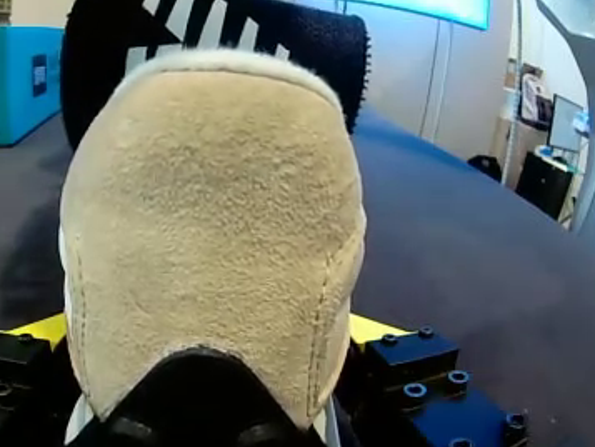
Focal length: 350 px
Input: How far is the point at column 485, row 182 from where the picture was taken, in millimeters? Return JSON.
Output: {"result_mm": 452}
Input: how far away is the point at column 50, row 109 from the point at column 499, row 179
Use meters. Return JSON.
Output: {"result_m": 2.766}
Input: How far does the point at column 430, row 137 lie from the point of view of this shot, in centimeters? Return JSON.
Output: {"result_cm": 252.2}
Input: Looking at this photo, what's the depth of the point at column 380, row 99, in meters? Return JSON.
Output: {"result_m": 2.298}
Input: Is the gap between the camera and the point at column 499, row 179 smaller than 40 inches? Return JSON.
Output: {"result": false}
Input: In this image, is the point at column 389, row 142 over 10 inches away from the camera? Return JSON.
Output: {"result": true}
